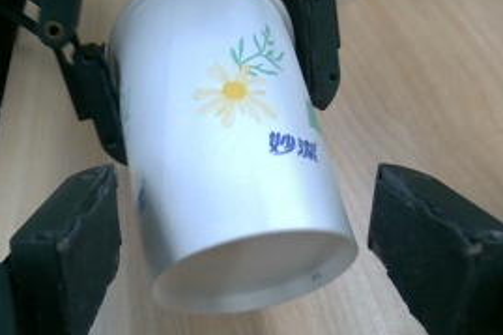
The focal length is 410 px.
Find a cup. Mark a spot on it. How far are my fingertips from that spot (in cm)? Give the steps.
Where the fingertips would meet: pixel (244, 193), depth ≈ 11.2 cm
Cup: pixel (229, 161), depth ≈ 8.1 cm
Ahead = object depth - fingertip depth = 8.1 - 11.2 = -3.1 cm
Right of the fingertips ≈ -0.6 cm
Down from the fingertips ≈ -0.8 cm
Total distance = sqrt(ahead^2 + right^2 + down^2) = sqrt((-3.1)^2 + (-0.6)^2 + (-0.8)^2) = 3.3 cm
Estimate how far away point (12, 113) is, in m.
0.291
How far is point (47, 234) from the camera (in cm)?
6.7
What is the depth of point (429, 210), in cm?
7.4
